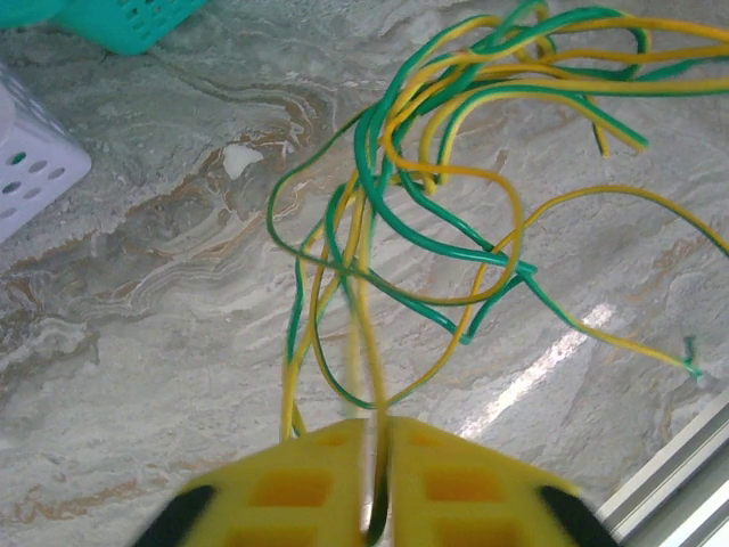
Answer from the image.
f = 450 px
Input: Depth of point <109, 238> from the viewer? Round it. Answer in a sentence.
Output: Relative to the camera, point <109, 238> sits at a depth of 9 inches.
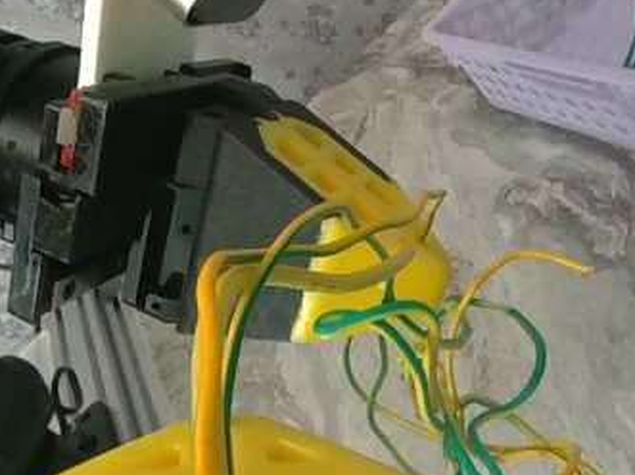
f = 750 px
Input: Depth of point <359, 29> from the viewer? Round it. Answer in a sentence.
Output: Relative to the camera, point <359, 29> sits at a depth of 32 inches.
